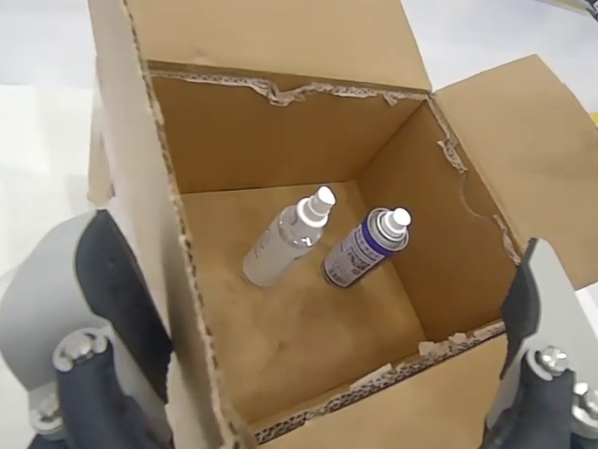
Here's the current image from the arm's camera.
The dark spray can width?
[A] 0.039 metres
[B] 0.068 metres
[C] 0.022 metres
[D] 0.012 metres
A
What depth would a depth sensor at the camera report for the white spray bottle?
[A] 0.201 metres
[B] 0.322 metres
B
